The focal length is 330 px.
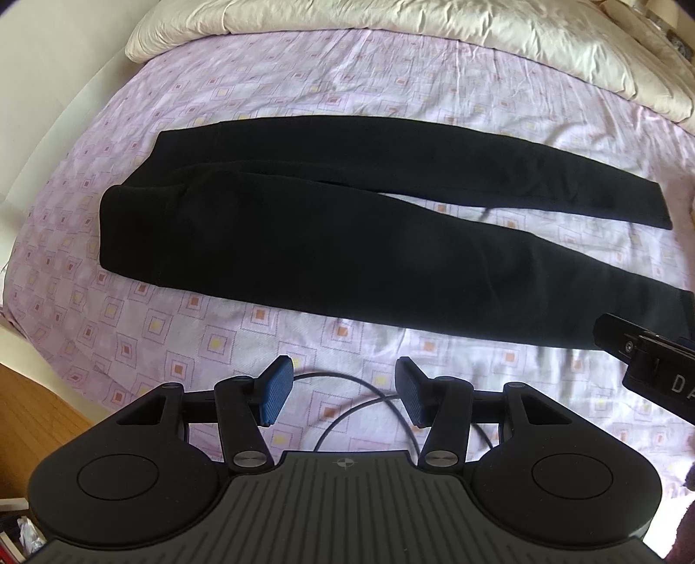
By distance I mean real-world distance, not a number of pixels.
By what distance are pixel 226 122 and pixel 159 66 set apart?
39.5 cm

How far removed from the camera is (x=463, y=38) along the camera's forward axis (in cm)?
44.0

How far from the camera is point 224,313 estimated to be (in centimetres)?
30.8

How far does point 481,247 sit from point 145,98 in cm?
64.4

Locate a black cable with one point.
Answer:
(355, 408)

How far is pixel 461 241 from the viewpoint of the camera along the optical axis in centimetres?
30.7

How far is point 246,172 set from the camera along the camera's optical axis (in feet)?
1.099

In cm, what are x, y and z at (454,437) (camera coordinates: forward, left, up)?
(6.9, -2.5, -3.4)

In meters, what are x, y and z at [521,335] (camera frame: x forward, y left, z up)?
(0.280, -0.166, -0.037)

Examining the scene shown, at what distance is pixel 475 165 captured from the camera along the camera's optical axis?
34.4cm

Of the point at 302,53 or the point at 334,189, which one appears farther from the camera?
the point at 302,53

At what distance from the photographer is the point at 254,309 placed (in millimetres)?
308

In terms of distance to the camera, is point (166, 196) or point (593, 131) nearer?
point (166, 196)

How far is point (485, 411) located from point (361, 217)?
253 millimetres

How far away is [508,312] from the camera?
0.286 meters

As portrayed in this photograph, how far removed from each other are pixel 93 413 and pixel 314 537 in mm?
389

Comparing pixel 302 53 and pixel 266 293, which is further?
pixel 302 53

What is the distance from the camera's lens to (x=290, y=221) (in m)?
0.315
